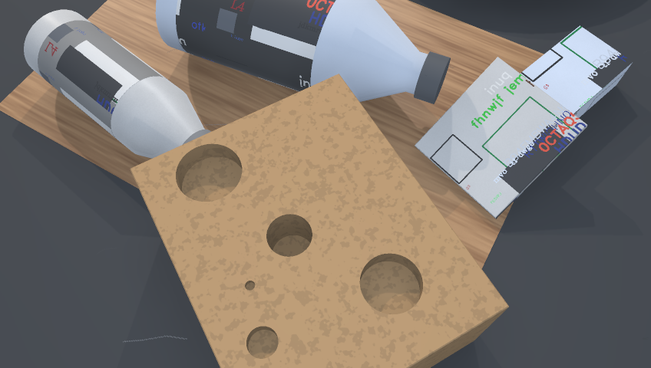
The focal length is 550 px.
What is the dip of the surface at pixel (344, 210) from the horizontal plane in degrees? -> 0
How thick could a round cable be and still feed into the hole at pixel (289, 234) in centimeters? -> 2.2
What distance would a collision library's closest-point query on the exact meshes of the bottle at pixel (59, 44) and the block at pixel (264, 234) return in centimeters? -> 0.6
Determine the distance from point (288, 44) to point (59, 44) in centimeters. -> 14.4
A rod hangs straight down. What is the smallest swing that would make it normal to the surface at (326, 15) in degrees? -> 12
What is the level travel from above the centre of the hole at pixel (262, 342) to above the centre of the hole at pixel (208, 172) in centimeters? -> 8.9
